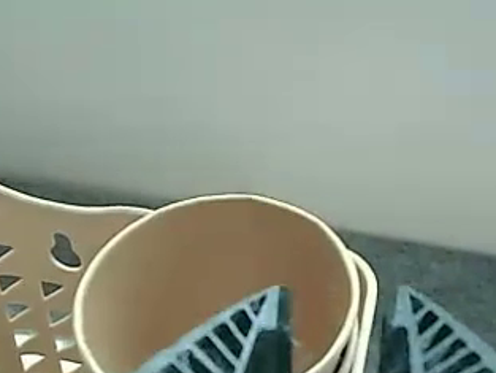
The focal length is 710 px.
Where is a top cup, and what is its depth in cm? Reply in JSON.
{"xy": [197, 254], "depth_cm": 22.6}
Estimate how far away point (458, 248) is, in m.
0.46
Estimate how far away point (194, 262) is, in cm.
22.7
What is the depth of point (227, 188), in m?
0.45
